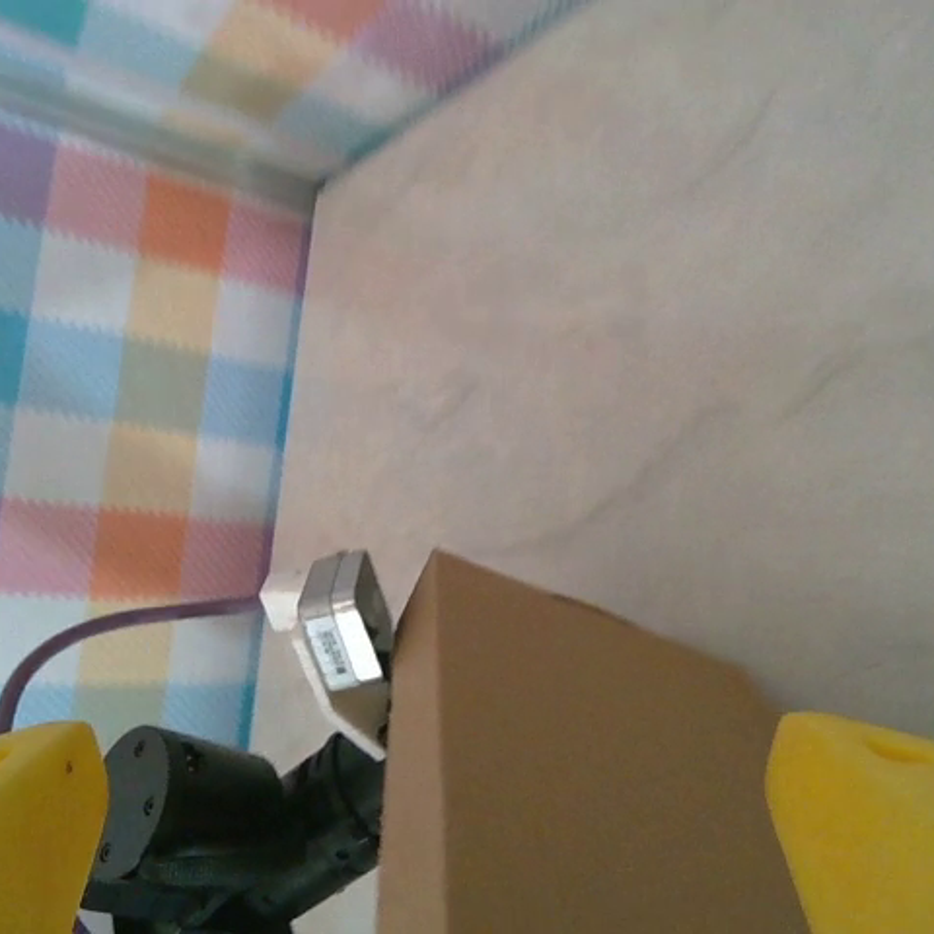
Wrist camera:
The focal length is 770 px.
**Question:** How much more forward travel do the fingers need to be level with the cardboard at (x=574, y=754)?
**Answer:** The cardboard is 88 mm ahead.

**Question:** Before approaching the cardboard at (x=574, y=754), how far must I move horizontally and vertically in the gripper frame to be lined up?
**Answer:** It's 41 mm to the right and 93 mm down.

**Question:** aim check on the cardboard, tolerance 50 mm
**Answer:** no

